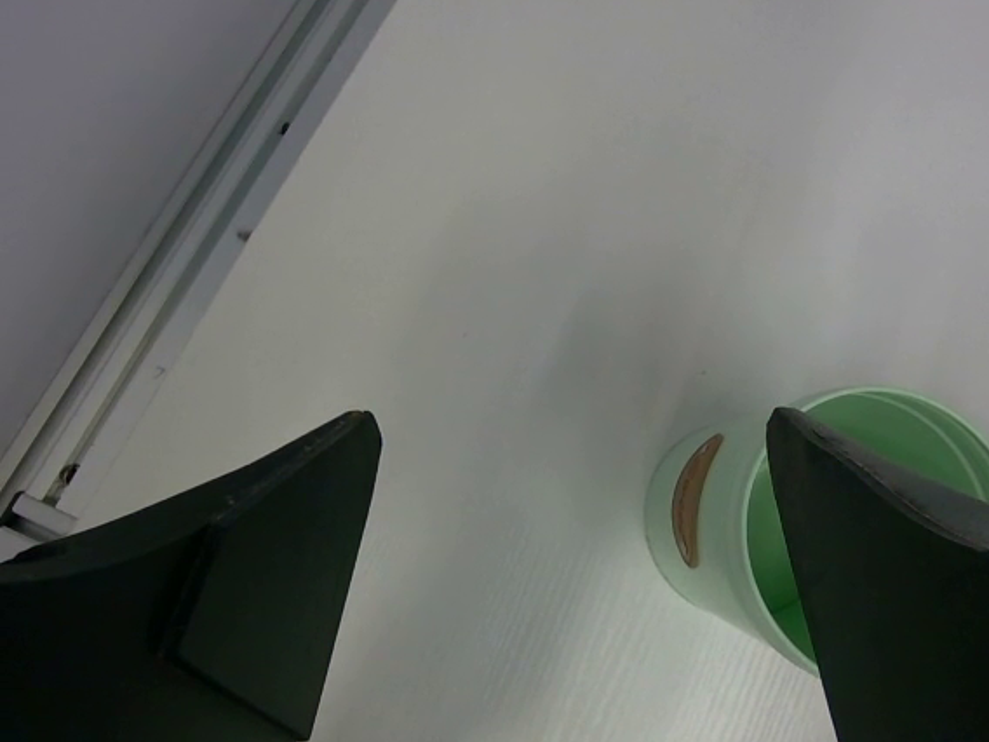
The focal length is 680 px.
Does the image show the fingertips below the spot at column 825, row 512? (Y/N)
N.
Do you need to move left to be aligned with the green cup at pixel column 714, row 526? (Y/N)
N
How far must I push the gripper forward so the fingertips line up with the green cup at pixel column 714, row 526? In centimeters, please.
Around 3.0 centimeters to go.
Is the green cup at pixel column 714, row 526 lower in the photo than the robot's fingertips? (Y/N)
Y.
